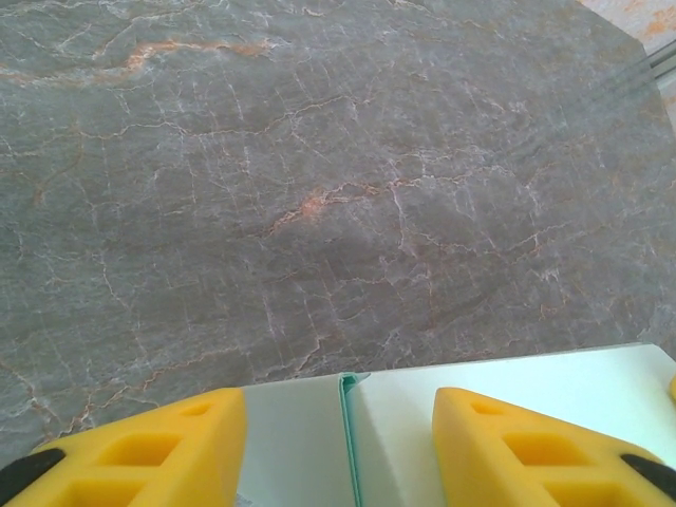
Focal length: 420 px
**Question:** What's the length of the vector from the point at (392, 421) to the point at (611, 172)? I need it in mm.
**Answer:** roughly 453 mm

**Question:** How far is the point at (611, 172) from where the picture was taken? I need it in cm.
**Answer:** roughly 42.8 cm

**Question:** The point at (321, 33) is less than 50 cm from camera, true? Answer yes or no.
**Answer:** yes

